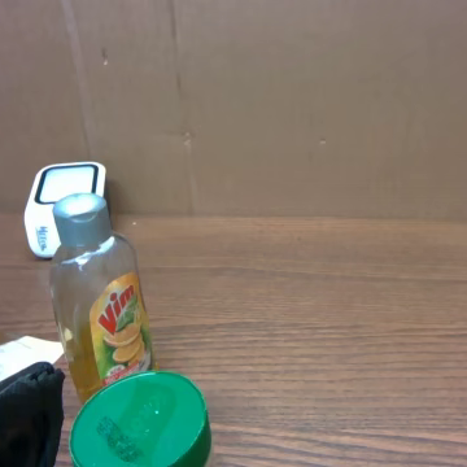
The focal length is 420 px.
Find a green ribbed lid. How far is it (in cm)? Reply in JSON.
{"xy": [142, 423], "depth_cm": 20.7}
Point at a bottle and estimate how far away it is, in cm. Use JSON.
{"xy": [95, 279], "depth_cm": 26.2}
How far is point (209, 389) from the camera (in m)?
0.333
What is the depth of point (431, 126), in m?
0.563
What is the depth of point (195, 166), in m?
0.617
